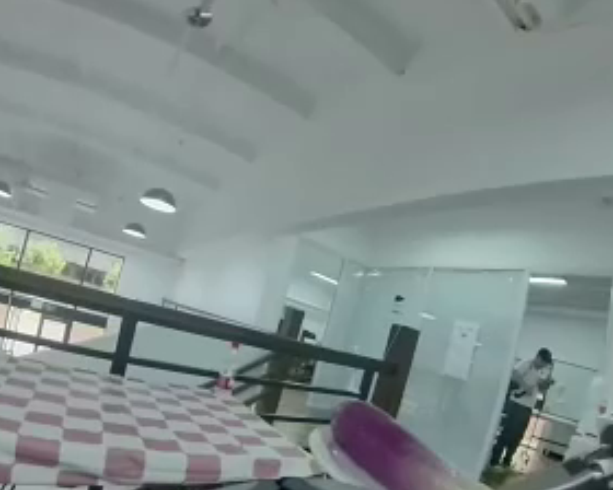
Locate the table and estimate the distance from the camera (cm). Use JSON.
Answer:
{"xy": [62, 427], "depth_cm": 54.5}

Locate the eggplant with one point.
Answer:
(390,453)

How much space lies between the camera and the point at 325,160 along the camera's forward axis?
3.835 m

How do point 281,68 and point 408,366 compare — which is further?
point 281,68

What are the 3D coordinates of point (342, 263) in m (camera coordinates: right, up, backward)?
(0.592, -0.294, -5.449)

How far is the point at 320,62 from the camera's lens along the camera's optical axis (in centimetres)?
367.0

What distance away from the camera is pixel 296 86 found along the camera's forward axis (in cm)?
424.9

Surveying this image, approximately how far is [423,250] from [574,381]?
3.576m

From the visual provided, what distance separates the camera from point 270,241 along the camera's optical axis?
459.0cm

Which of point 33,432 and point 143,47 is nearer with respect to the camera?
point 33,432

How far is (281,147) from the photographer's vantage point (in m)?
4.813

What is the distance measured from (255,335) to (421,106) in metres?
2.555

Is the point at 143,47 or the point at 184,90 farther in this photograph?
the point at 184,90

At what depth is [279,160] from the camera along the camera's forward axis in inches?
185.93

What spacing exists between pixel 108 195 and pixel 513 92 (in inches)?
251.22

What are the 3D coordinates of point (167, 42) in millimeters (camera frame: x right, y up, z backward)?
(-1506, 2404, -3508)

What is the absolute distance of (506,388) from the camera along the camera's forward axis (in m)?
3.274

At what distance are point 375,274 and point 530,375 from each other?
8.944 feet

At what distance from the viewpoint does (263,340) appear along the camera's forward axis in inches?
60.53
